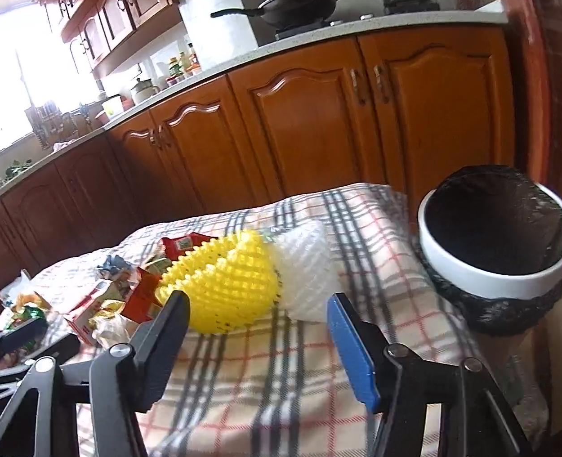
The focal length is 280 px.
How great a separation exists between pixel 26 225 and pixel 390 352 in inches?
55.61

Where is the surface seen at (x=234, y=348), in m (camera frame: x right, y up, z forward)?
(-0.039, -0.106, 0.226)

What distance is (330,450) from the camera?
13.2cm

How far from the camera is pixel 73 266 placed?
1.557 feet

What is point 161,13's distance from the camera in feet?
3.147

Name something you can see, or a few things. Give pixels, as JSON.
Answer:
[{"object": "yellow net", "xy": [223, 293]}, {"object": "black liner", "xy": [493, 248]}]

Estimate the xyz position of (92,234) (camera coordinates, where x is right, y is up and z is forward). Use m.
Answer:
(-0.959, -0.035, 1.186)

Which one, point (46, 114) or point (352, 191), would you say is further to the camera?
point (46, 114)

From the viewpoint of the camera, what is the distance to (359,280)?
0.250m

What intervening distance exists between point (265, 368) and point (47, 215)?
1321 mm

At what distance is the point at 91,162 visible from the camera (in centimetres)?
113.8

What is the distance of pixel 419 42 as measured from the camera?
52.2cm

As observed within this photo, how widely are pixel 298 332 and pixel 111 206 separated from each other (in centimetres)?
140.9

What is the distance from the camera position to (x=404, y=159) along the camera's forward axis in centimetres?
74.4

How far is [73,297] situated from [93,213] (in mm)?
1024

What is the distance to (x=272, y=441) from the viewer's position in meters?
0.144

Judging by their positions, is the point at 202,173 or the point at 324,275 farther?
the point at 202,173
